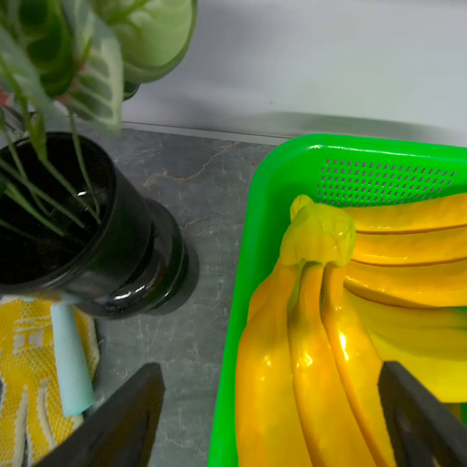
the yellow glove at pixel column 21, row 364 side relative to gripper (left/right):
left
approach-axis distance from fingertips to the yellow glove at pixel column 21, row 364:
12.2 cm
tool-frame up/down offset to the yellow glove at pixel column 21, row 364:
down by 15.1 cm
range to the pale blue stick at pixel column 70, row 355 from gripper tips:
26.2 cm
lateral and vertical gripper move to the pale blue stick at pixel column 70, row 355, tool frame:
left by 19.3 cm and down by 13.3 cm
